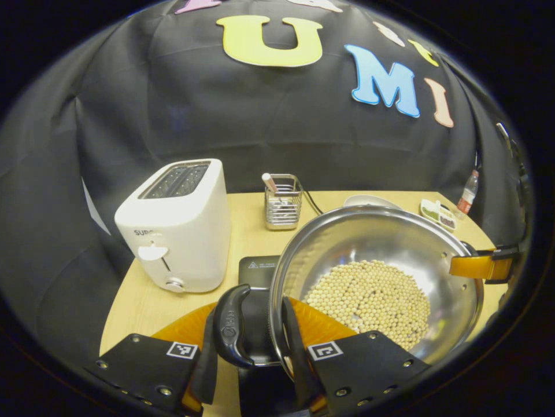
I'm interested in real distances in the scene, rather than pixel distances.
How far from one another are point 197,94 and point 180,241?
47.0cm

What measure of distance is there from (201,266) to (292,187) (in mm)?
306

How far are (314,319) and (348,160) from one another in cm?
62.9

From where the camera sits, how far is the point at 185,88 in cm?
36.9

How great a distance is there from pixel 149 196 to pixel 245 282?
0.628 ft

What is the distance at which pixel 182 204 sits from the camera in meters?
0.191

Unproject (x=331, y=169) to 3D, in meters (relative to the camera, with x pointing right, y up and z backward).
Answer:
(0.193, 0.155, -0.620)

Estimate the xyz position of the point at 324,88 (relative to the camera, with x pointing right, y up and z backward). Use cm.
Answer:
(16.0, 42.5, -45.3)

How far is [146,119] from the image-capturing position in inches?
15.04

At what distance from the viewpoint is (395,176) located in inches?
26.90

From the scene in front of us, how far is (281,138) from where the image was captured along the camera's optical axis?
526 millimetres

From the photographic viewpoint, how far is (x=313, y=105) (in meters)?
0.483

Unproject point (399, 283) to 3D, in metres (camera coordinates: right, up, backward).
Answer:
(0.177, -0.116, -0.200)

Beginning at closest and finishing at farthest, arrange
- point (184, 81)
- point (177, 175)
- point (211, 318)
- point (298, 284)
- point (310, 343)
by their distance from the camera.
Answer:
point (310, 343) < point (211, 318) < point (298, 284) < point (177, 175) < point (184, 81)

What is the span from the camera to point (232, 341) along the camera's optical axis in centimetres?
7.5

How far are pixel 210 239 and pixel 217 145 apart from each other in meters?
0.384

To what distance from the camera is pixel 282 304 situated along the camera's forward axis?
11.6 cm

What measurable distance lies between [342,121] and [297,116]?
0.521 ft

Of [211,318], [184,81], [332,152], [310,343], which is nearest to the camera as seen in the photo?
[310,343]

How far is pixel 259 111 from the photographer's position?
1.521 ft

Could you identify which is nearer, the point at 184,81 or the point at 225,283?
the point at 225,283

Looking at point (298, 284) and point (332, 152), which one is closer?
point (298, 284)
